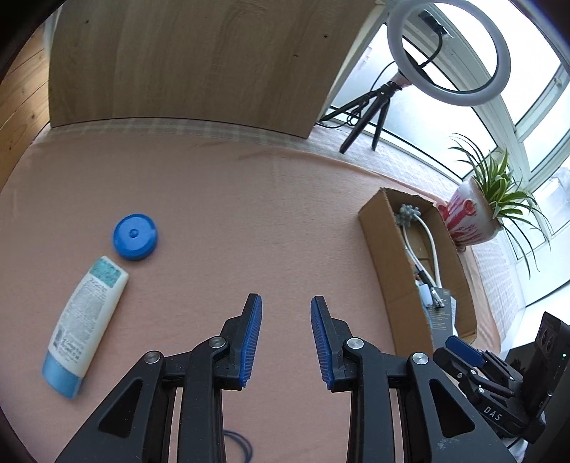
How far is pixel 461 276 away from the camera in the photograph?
0.29m

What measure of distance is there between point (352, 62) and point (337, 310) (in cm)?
46.6

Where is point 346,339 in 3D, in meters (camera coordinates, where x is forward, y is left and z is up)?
(0.079, -0.024, -0.038)

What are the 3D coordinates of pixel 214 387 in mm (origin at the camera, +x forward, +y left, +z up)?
(57, 23, -47)

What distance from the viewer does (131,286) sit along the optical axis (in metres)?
0.17

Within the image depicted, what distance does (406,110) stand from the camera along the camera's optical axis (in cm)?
49.0

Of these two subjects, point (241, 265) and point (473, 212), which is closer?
point (241, 265)

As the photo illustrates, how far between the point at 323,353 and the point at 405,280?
0.20m

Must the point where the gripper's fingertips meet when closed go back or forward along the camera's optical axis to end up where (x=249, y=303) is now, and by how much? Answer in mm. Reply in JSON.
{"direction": "back", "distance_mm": 24}

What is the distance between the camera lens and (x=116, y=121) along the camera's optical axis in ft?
0.81

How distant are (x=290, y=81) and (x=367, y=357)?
380mm

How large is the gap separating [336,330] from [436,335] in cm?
23.5

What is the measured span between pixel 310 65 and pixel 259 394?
44.5 centimetres

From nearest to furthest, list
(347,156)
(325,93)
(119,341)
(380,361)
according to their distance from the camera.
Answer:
1. (380,361)
2. (119,341)
3. (325,93)
4. (347,156)

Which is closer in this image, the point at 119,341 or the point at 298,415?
the point at 119,341

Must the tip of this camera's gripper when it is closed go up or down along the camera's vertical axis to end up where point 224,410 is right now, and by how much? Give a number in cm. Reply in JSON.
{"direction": "down", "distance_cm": 11.2}

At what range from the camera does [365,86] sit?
1.372ft

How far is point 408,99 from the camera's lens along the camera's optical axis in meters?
0.45

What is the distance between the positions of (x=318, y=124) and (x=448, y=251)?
362 mm

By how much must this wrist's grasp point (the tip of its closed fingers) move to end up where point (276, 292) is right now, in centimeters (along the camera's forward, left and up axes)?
(9.0, 1.0, -1.6)

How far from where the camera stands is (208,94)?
27.9 centimetres

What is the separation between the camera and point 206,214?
233 mm

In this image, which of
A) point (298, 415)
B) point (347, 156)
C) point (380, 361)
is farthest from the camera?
point (347, 156)

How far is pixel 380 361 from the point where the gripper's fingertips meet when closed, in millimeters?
75

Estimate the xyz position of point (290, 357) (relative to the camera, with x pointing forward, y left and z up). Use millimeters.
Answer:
(192, -4, -111)

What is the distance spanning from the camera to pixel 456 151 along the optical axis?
2.090ft

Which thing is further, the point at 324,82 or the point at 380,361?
the point at 324,82
